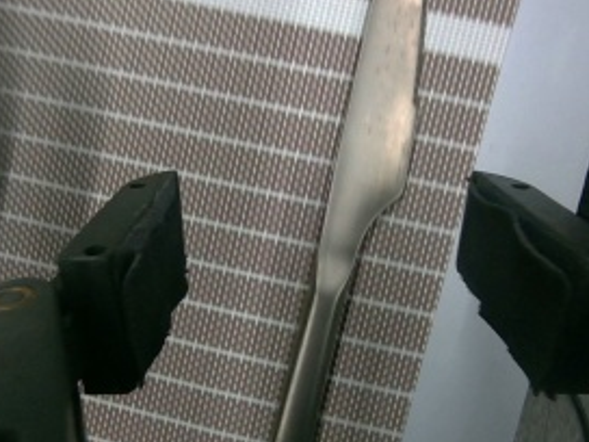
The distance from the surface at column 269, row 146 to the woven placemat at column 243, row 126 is 1 cm.
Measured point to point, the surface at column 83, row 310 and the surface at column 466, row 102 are 12 cm apart.
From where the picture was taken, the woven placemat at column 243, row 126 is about 14 cm away.
